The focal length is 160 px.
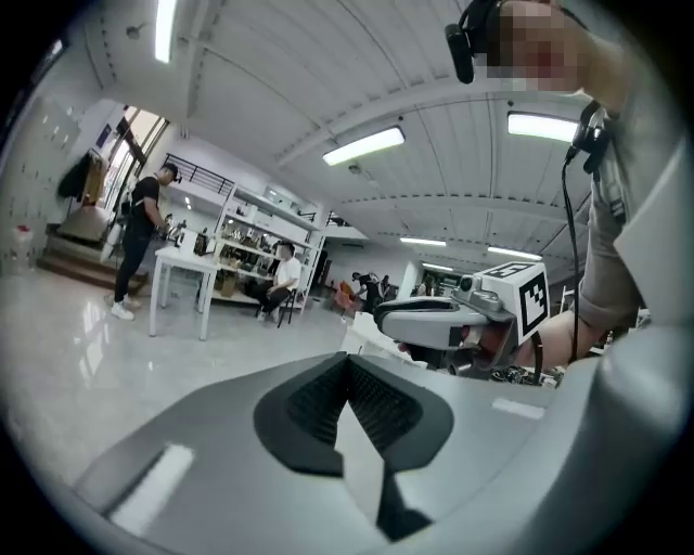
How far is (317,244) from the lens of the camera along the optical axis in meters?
3.699

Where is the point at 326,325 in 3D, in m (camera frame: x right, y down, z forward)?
(-0.361, 1.076, 3.223)

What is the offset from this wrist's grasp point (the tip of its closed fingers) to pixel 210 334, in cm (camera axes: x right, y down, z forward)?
(-146.8, 62.1, 132.6)

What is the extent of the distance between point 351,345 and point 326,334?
36.69 inches

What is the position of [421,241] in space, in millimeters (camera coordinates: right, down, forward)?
(1950, -810, 3914)

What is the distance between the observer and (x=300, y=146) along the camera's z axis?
214.2 cm

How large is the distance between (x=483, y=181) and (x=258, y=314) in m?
4.013

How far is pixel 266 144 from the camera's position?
2426 millimetres

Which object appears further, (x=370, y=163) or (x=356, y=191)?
(x=356, y=191)

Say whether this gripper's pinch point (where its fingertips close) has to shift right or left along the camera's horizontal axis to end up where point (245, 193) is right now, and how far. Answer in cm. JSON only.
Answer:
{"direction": "left", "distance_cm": 158.2}

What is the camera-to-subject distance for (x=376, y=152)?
2119mm

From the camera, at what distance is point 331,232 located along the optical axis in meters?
5.692

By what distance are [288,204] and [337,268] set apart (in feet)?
13.930

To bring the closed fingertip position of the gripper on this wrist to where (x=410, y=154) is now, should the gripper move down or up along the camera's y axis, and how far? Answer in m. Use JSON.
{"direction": "up", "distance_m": 1.736}

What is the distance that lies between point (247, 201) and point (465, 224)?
4.544 metres

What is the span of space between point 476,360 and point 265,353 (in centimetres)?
189.4

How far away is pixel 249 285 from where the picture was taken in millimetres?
2845

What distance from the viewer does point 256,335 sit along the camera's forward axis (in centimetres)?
185.8

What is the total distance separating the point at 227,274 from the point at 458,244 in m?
5.464

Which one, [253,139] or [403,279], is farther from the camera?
[403,279]

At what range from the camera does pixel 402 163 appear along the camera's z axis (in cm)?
216.9

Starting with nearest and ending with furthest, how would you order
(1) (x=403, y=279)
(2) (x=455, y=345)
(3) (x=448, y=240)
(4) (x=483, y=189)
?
(2) (x=455, y=345) → (4) (x=483, y=189) → (3) (x=448, y=240) → (1) (x=403, y=279)

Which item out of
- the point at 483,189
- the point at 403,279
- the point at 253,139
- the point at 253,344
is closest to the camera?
the point at 253,344

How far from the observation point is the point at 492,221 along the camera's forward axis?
8.452ft

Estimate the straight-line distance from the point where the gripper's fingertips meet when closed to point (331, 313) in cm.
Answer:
438.6

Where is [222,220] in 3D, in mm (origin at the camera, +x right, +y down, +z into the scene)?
(-1820, -783, 2061)

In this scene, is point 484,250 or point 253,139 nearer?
point 253,139
